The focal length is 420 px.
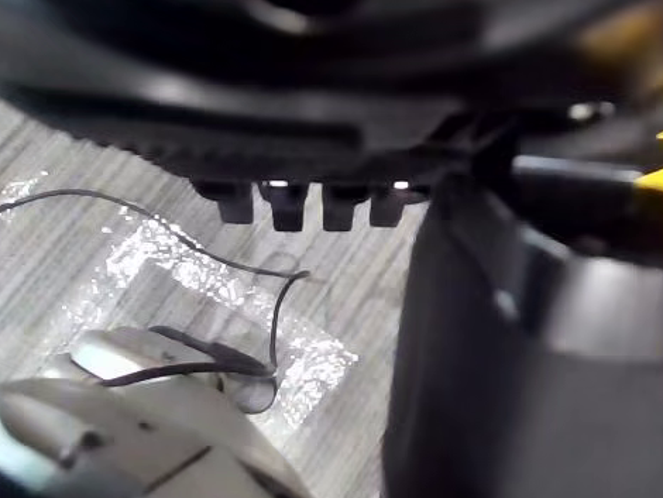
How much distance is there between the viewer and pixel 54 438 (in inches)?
3.36

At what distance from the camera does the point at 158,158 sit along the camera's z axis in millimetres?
69

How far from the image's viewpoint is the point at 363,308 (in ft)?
2.26

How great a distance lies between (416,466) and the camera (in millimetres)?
70

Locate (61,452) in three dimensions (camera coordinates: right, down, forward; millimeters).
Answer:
(-56, 42, 83)

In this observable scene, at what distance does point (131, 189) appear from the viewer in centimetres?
67.7

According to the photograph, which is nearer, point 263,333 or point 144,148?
point 144,148

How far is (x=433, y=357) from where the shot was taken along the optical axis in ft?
0.22

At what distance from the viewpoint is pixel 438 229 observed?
0.07m

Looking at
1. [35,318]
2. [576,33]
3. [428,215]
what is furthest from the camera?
[35,318]

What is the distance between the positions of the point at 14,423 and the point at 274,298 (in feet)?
1.93

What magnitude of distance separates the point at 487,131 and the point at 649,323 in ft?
0.10

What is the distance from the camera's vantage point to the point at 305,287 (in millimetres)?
681

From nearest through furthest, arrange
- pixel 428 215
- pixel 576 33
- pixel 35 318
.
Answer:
pixel 576 33 < pixel 428 215 < pixel 35 318

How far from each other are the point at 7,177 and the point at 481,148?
815 mm

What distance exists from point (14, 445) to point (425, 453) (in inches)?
3.12

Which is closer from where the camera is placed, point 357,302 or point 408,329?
point 408,329

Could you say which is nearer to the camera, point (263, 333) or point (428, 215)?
point (428, 215)

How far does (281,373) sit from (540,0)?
65.8 cm

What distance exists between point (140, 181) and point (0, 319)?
303 millimetres

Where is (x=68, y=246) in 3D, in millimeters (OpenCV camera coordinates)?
(-419, -4, 654)

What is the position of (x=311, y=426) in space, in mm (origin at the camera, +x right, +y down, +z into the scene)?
(-32, 281, 652)

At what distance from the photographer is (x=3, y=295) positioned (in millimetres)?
635
